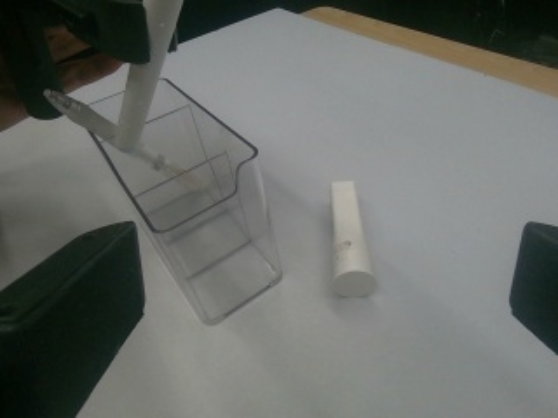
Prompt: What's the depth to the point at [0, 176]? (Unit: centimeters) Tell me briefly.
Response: The distance from the camera to the point at [0, 176] is 37.8 centimeters.

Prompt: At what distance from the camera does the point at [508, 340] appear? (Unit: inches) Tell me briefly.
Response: The camera sees the point at [508, 340] at a depth of 8.0 inches.

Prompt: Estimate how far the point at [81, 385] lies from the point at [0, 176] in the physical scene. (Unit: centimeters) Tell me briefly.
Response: The point at [0, 176] and the point at [81, 385] sit about 40.2 centimeters from each other.

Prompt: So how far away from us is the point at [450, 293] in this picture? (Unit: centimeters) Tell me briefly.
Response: The point at [450, 293] appears at a camera distance of 22.8 centimeters.

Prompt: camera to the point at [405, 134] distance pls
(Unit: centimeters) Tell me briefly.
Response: From where the picture was taken, the point at [405, 134] is about 35.0 centimeters away.

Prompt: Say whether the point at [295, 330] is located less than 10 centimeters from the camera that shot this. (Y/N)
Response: N

